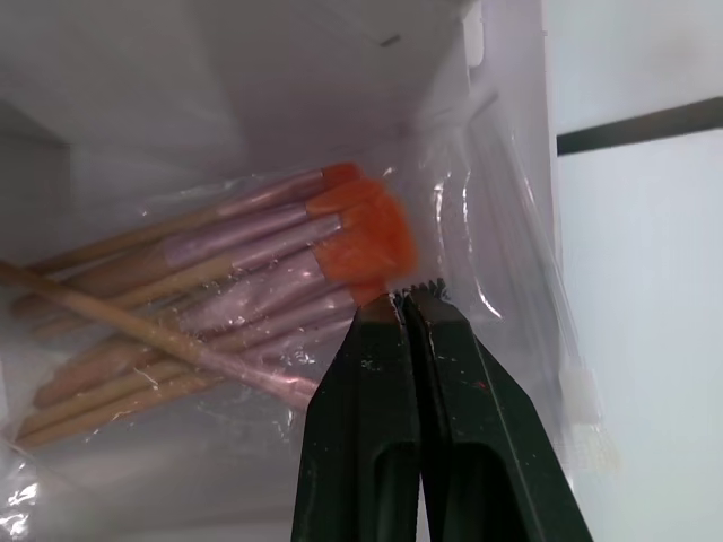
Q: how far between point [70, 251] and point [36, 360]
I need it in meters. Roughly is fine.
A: I'd say 0.03 m.
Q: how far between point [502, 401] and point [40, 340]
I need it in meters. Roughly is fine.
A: I'd say 0.12 m.
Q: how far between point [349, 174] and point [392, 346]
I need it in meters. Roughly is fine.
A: I'd say 0.06 m.
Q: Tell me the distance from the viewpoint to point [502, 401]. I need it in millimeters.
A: It's about 62 mm away.
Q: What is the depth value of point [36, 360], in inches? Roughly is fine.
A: Maybe 5 in.
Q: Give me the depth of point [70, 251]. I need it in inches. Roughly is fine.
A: Point [70, 251] sits about 5 in away.
